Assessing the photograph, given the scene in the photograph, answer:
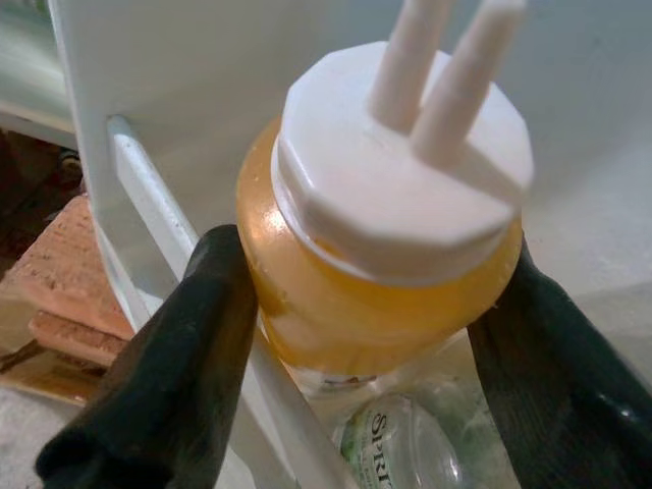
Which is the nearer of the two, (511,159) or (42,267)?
(511,159)

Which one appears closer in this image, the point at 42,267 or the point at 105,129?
the point at 105,129

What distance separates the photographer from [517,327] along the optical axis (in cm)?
6.9

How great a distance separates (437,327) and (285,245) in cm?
2.6

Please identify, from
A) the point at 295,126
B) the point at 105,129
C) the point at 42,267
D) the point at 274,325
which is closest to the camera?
the point at 295,126

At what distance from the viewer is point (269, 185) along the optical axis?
66 mm

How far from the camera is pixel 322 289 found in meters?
0.062

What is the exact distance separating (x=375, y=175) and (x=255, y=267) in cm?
2.4

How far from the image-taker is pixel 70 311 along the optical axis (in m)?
0.290

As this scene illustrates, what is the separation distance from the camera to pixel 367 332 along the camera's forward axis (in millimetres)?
64

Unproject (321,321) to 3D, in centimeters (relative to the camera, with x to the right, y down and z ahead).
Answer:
(-0.1, 1.3, 6.5)

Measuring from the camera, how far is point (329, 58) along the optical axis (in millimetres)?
70

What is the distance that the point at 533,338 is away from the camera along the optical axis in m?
0.066

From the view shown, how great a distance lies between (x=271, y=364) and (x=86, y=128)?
11.1 cm

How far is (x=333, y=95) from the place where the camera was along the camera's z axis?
0.203 feet

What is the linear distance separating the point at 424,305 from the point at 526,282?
19 millimetres

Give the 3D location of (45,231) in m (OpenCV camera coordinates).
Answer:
(-0.208, -0.005, 0.307)

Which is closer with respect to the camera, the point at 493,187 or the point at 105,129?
the point at 493,187

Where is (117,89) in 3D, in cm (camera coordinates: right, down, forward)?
(-7.2, -5.2, 14.3)

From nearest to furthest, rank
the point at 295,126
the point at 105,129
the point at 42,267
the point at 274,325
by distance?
the point at 295,126, the point at 274,325, the point at 105,129, the point at 42,267

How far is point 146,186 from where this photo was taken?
13.0 cm

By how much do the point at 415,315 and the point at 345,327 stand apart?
0.011 m

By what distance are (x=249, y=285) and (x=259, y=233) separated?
0.014m
